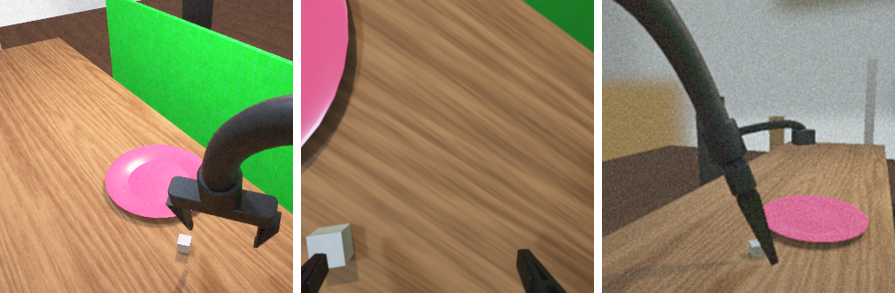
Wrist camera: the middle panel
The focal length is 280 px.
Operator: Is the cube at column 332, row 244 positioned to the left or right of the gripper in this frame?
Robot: Left.
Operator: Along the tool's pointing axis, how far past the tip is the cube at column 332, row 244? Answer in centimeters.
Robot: Estimated 3 cm.
